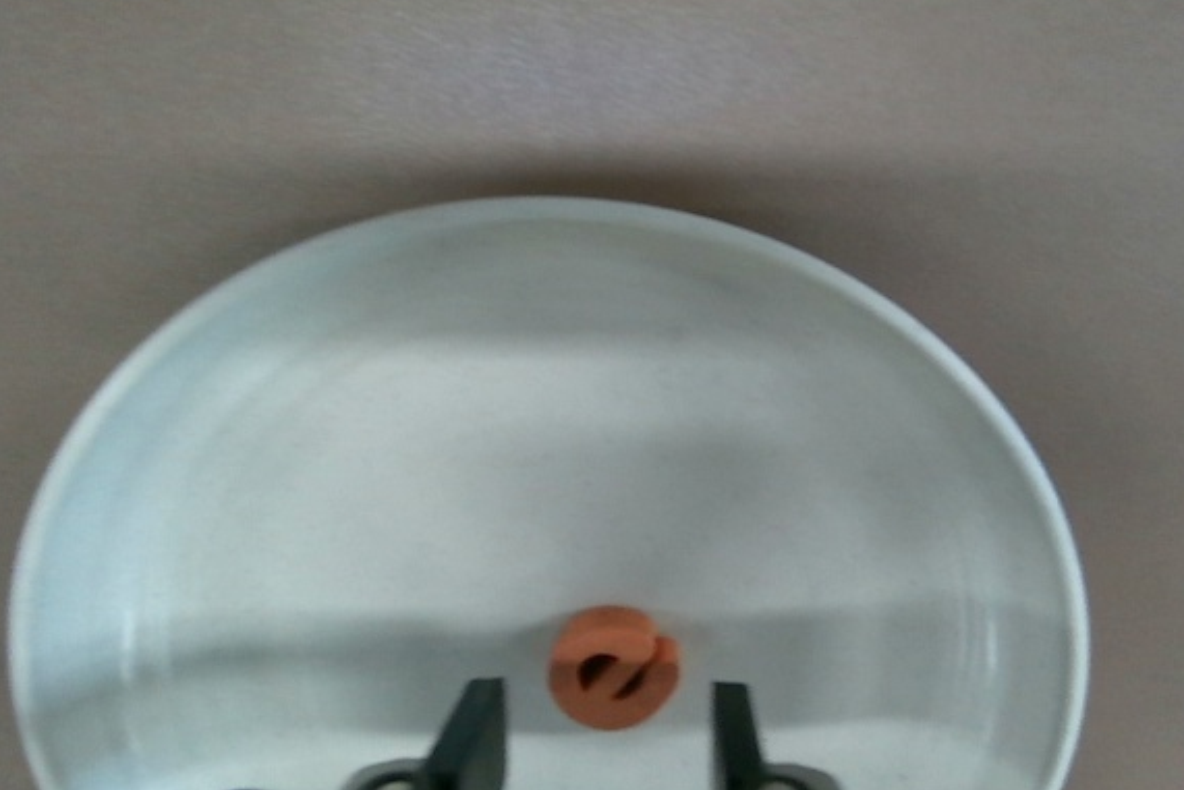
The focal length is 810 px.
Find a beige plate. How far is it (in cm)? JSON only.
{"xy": [247, 457], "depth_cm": 14.5}
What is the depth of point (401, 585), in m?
0.161
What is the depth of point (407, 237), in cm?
12.4
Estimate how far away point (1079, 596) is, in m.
0.143
